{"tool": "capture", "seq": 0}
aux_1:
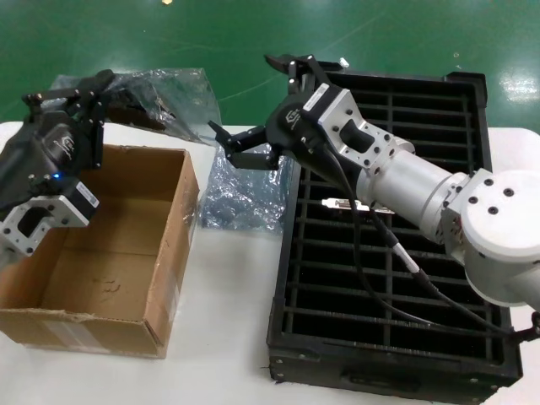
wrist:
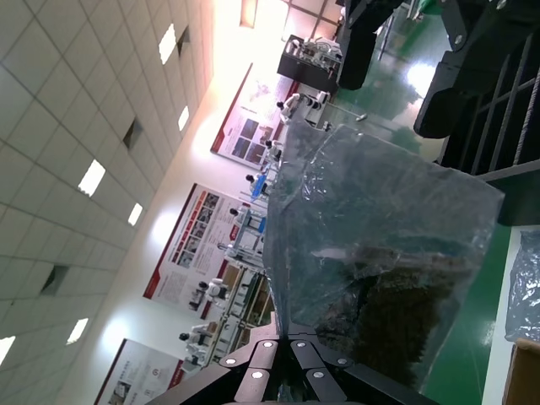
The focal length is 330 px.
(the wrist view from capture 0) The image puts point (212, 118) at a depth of eight hundred seventy-two centimetres.
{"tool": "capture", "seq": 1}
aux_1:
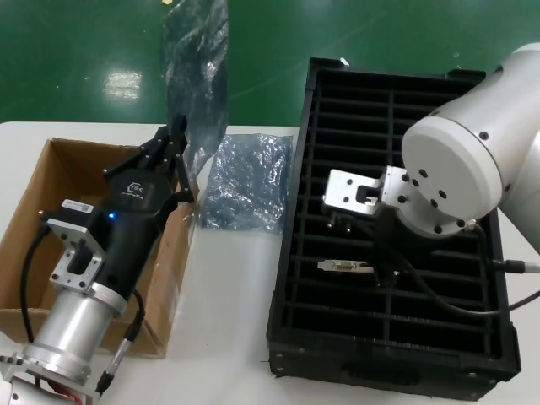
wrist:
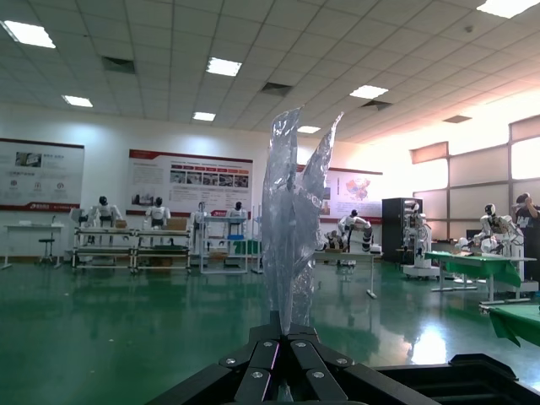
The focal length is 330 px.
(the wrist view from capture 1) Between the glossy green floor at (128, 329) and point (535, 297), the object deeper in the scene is point (535, 297).
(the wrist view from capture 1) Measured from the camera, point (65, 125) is seven hundred forty-eight centimetres away.
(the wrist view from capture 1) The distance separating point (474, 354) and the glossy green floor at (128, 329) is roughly three hundred thirty-six centimetres.
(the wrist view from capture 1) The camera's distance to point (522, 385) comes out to fifty-three centimetres.
